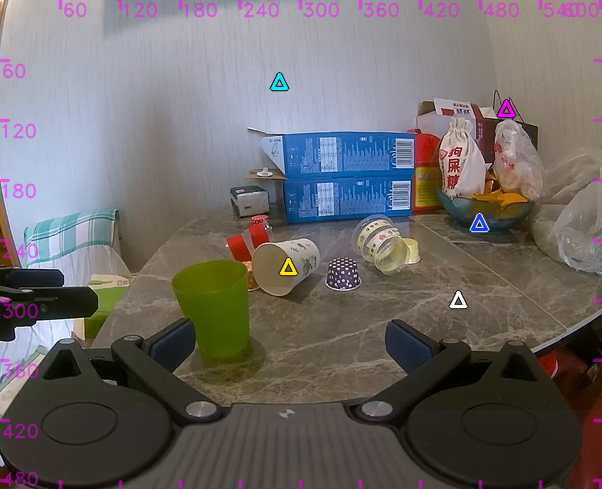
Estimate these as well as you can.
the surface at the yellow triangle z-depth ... 38cm.
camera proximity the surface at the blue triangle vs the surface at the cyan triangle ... The surface at the blue triangle.
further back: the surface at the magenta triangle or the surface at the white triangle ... The surface at the magenta triangle.
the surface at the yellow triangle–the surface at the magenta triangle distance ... 105cm.
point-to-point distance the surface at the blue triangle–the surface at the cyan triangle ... 69cm.
